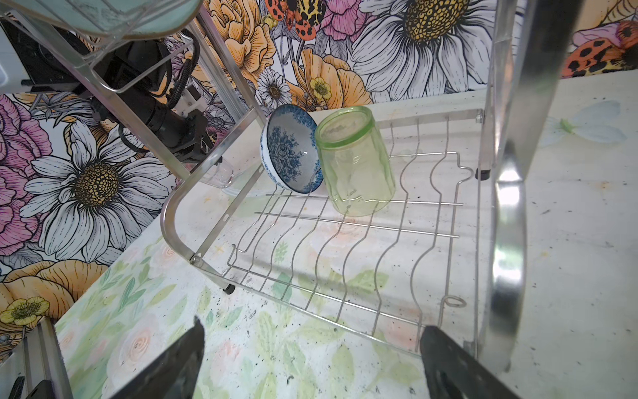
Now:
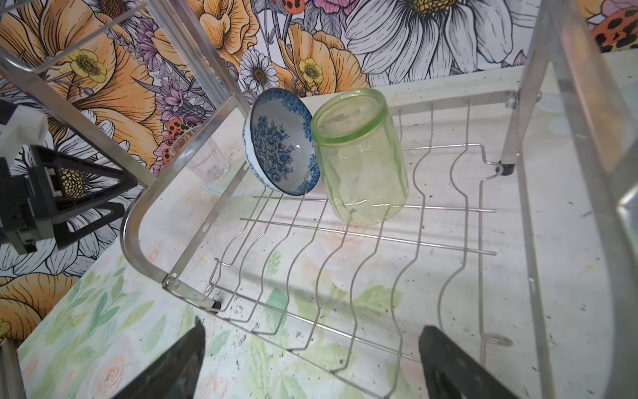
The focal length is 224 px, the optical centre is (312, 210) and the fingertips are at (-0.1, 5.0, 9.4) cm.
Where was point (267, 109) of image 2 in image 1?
[281, 121]
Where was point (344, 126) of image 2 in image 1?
[340, 135]
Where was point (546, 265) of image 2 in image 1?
[507, 253]
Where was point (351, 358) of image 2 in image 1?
[343, 327]
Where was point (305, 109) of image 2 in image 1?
[313, 121]
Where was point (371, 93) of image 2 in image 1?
[362, 109]
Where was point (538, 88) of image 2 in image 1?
[493, 110]
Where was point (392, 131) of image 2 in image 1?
[378, 140]
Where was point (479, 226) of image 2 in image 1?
[454, 220]
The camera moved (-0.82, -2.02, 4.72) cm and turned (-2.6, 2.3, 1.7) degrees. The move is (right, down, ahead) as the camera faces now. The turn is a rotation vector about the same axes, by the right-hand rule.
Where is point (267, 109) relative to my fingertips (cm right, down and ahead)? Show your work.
In image 1: (281, 121)
Lens distortion: small
Without the rotation = (281, 121) rotated by (2.6, -2.3, -1.7) degrees = (268, 109)
Disparity in x = 268 − 267 = 1 px, too small to triangulate
Depth ≈ 27.8 cm
Right of the camera ≈ -5.6 cm
Down from the camera ≈ -11.8 cm
Offset = (right, down, depth) − fingertips = (-5.6, -11.8, 27.8) − (-0.1, 5.0, 9.4) = (-5.5, -16.8, 18.4) cm
Is that point where the fingertips would close? no
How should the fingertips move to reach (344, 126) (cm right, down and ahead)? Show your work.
In image 1: (340, 135)
Lens distortion: small
Without the rotation = (340, 135) rotated by (2.6, -2.3, -1.7) degrees = (329, 123)
Disparity in x = 329 − 344 = -15 px
Pixels from centre = 329 − 312 = 17 px
Depth = (focal length × move right − pixels from centre × move ahead) / disparity = (224 × (-0.82) − 17 × 4.72) / (-15) = (-183.68 − 80.24) / (-15) = -263.92 / (-15) = 17.6 cm
Right of the camera ≈ 2.5 cm
Down from the camera ≈ -6.2 cm
Offset = (right, down, depth) − fingertips = (2.5, -6.2, 17.6) − (-0.1, 5.0, 9.4) = (2.6, -11.2, 8.2) cm
Is that point where the fingertips would close? no
